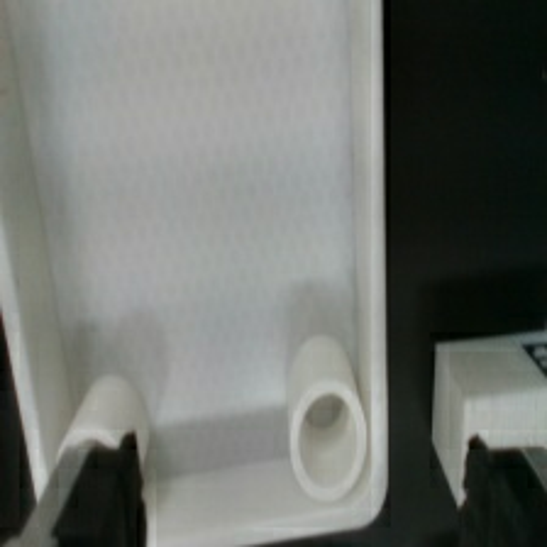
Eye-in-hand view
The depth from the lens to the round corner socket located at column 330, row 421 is 19.2 cm.
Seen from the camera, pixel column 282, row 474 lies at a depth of 18.9 cm.
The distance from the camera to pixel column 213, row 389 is 19.0 cm.
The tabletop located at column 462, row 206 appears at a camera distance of 18.0 cm.
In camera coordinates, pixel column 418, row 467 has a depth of 20.4 cm.
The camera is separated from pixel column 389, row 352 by 19.2 cm.
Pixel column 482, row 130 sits 17.5 cm from the camera.
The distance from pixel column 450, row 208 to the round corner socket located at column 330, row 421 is 8.0 cm.
